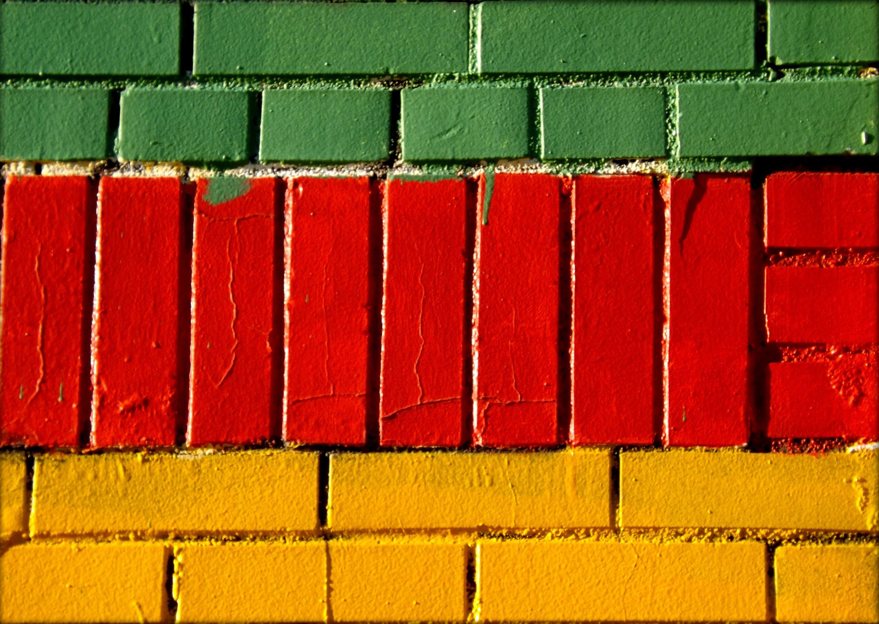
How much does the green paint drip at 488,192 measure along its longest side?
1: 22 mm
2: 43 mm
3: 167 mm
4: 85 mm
2
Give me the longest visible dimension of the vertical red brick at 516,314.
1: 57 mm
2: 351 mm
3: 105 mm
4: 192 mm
4
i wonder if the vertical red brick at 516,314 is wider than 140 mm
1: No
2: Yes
1
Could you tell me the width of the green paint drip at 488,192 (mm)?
7 mm
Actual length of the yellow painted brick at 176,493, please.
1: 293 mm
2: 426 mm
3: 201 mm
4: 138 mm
3
